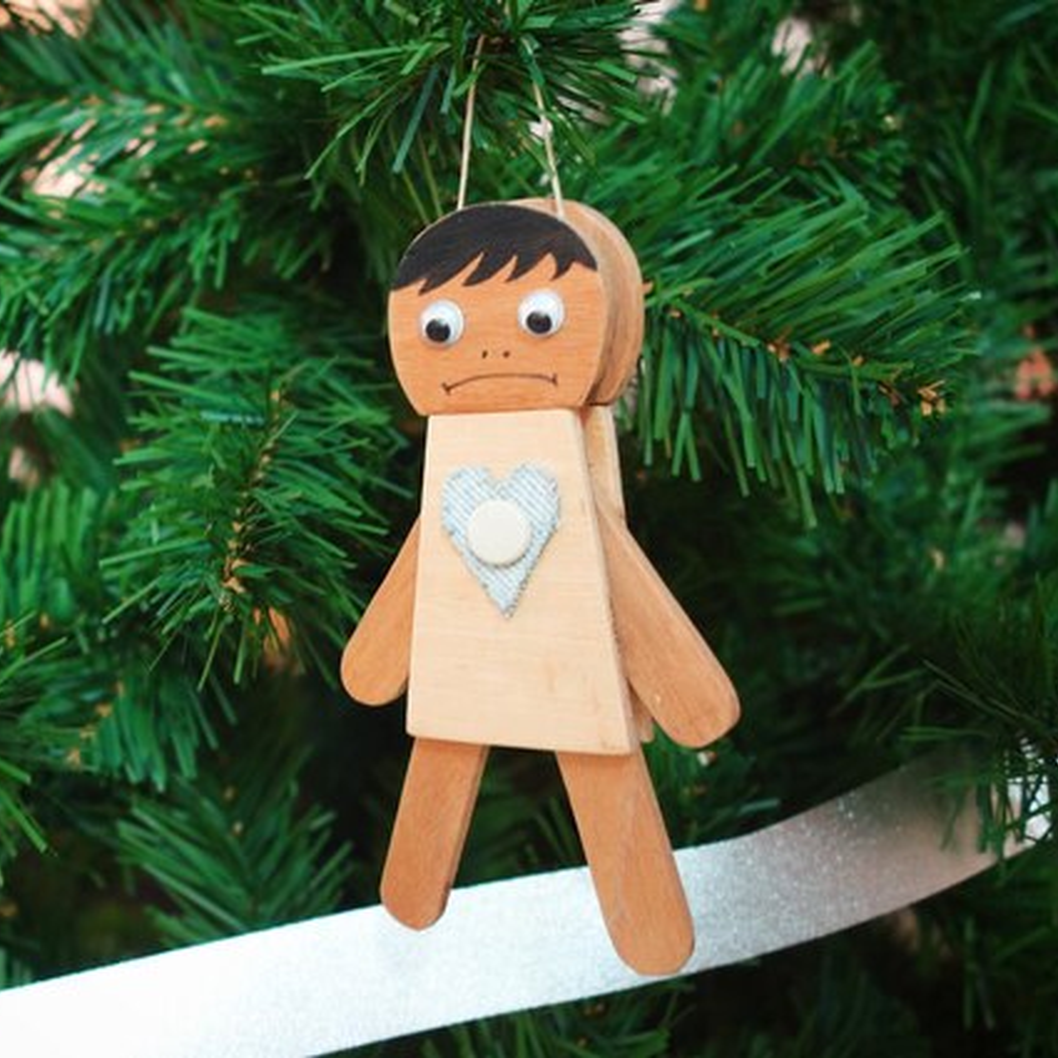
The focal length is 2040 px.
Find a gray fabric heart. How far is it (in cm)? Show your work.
Pixel: (521, 499)
Edge pixels: (486, 469), (506, 616)
Apparent size = √((506 − 486)² + (616 − 469)²) = 148 px
Physical size ≈ 2.2 cm
Depth = focal length × physical size ÷ apparent size = 2040 × 2.2 ÷ 148 = 30.3 cm
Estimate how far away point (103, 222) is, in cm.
35.9
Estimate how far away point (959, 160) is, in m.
0.383
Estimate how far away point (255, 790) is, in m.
0.388
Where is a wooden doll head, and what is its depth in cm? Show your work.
Pixel: (516, 309)
Edge pixels: (392, 332), (638, 287)
Apparent size = √((638 − 392)² + (332 − 287)²) = 250 px
Physical size ≈ 3.8 cm
Depth = focal length × physical size ÷ apparent size = 2040 × 3.8 ÷ 250 = 31.0 cm
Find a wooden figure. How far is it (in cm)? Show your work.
Pixel: (529, 568)
Edge pixels: (499, 210), (641, 972)
Apparent size = √((641 − 499)² + (972 − 210)²) = 775 px
Physical size ≈ 11.7 cm
Depth = focal length × physical size ÷ apparent size = 2040 × 11.7 ÷ 775 = 30.8 cm
